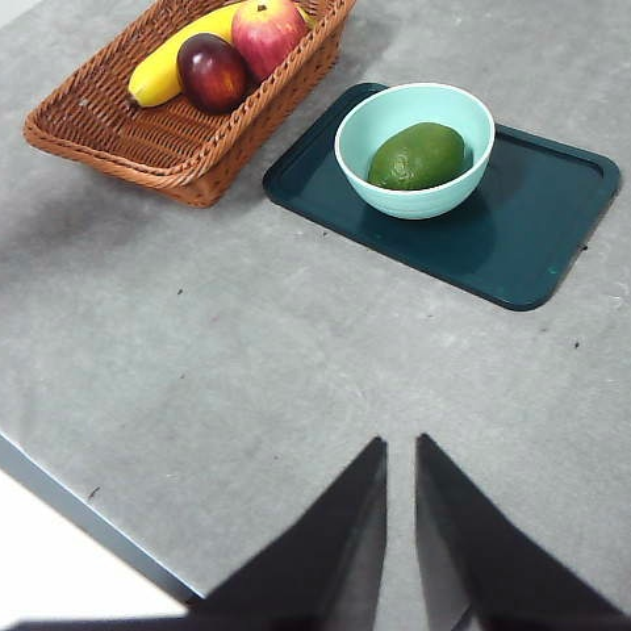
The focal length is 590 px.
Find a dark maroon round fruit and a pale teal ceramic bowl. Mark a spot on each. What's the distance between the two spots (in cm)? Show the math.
Dark maroon round fruit: at (210, 72), depth ≈ 51.9 cm
Pale teal ceramic bowl: at (414, 203), depth ≈ 42.5 cm
Difference across the image ≈ 21.8 cm
Depth difference = 51.9 - 42.5 = 9.4 cm
Distance = √(difference across the image² + depth difference²) = √(21.8² + 9.4²) = 23.7 cm
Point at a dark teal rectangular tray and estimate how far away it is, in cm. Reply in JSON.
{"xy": [546, 212], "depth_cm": 46.3}
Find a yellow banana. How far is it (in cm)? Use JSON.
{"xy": [157, 80], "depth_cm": 54.4}
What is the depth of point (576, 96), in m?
0.538
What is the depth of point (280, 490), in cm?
36.8
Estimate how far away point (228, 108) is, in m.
0.543
